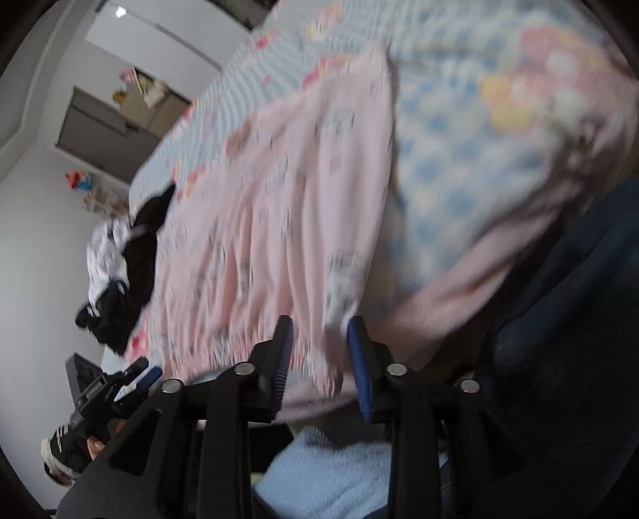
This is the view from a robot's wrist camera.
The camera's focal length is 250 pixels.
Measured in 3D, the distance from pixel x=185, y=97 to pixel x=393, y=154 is 2126 millimetres.
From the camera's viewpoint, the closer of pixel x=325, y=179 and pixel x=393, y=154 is pixel x=393, y=154.
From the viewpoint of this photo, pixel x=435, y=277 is 133 millimetres away.
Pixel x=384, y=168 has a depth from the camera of 159 millimetres.
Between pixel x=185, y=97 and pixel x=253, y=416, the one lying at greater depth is pixel x=185, y=97.
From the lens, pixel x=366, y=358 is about 90 millimetres away.
